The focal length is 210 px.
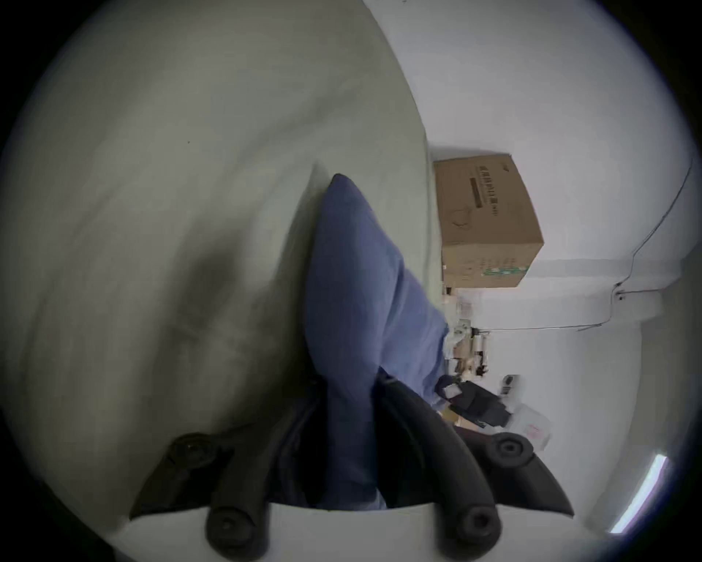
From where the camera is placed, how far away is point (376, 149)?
7.36 inches

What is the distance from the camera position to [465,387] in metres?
0.239

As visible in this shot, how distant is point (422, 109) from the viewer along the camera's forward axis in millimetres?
756

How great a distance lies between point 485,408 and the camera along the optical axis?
0.677 feet

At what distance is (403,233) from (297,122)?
0.693 feet

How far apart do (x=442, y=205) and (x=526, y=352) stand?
2761 millimetres

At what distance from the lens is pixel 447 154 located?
98.5 centimetres

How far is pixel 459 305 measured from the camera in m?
1.381

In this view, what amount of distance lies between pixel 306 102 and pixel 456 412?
366 millimetres

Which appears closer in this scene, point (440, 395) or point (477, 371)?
point (440, 395)

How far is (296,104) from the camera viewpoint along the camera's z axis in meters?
0.081

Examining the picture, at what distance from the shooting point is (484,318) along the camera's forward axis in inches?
97.62

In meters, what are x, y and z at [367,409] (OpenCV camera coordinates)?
(0.007, 0.053, 0.076)

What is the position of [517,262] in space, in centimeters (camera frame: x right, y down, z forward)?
(82.1, -9.4, 80.9)

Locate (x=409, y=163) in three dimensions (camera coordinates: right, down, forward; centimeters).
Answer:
(11.0, -22.2, 34.0)

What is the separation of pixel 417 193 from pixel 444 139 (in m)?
0.883

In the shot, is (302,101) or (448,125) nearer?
(302,101)

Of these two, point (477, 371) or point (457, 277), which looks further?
point (477, 371)

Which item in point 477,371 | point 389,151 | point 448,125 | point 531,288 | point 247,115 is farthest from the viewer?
point 477,371

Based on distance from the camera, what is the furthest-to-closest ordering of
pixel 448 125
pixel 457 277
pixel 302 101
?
1. pixel 457 277
2. pixel 448 125
3. pixel 302 101

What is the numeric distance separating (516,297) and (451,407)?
2.866 m

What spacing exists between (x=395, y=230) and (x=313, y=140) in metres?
0.158

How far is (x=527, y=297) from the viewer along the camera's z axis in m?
2.125
